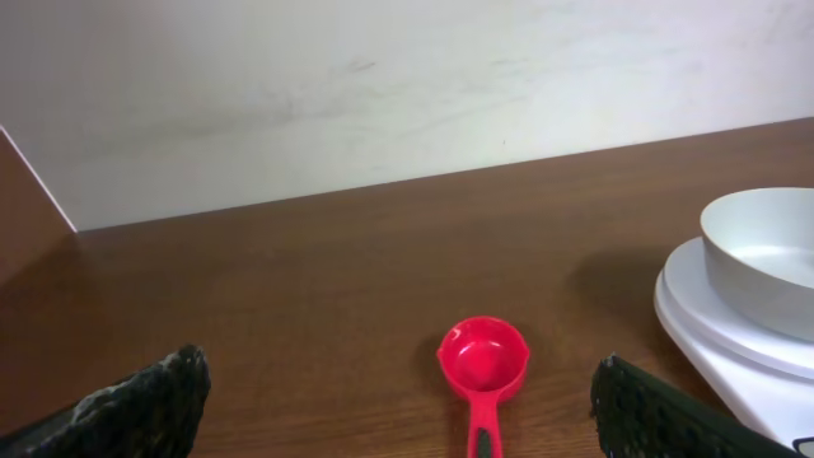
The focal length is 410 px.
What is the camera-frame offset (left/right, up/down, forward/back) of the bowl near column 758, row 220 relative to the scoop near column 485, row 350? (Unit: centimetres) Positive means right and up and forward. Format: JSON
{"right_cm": 19.9, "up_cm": 9.6, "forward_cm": -0.8}
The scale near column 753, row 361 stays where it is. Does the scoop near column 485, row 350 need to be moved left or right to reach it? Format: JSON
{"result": "right"}
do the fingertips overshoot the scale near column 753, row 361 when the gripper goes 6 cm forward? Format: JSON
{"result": false}
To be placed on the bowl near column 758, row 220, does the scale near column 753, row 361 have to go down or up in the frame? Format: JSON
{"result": "up"}
